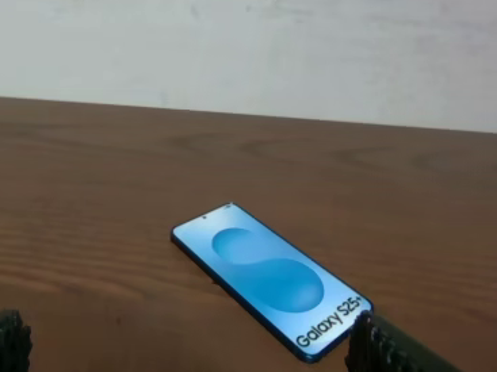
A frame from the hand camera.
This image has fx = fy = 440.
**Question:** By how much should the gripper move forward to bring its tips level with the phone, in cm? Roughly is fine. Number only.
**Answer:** 18

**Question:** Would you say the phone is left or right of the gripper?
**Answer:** right

